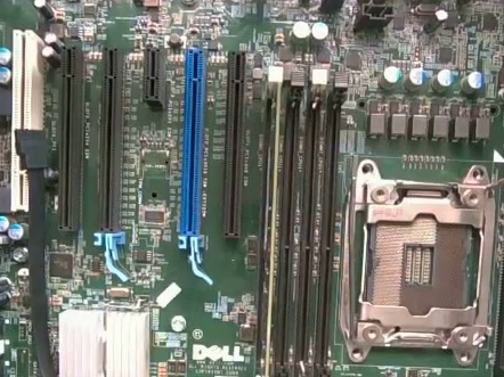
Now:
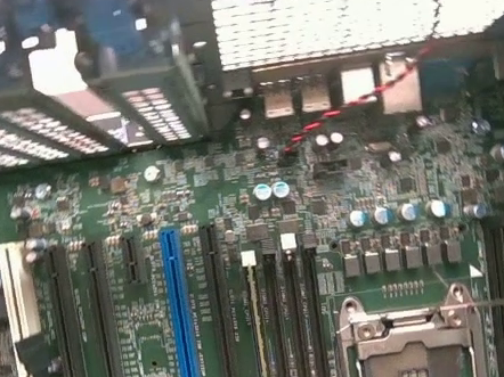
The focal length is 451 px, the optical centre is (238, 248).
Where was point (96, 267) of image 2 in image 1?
[114, 74]
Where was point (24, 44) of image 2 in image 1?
out of view
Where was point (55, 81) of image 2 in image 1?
out of view
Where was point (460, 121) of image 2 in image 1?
out of view
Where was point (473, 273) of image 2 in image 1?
[496, 159]
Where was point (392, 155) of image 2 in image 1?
[440, 14]
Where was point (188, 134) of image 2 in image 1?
out of view
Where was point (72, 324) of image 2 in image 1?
[77, 134]
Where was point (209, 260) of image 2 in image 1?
[233, 89]
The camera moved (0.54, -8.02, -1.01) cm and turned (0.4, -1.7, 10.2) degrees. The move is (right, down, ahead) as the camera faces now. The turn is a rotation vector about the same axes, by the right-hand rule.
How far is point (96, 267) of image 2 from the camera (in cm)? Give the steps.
Match in image 1: (114, 74)
Lens distortion: small
With the camera's turn undone = (114, 74) rotated by (-0.4, 1.7, -10.2) degrees = (100, 102)
Disparity in y = 102 − 267 = -165 px
Pixels from centre = 102 − 248 = -146 px
Depth = (focal length × move down − pixels from centre × move ahead) ÷ disparity = (451 × (-8.02) − (-146) × (-1.01)) ÷ (-165) = (-3617.02 − 147.46) ÷ (-165) = -3764.48 ÷ (-165) = 22.8 cm
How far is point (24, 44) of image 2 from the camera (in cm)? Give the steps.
Match in image 1: out of view, so can't triangulate
Estimated depth ≈ 12.3 cm
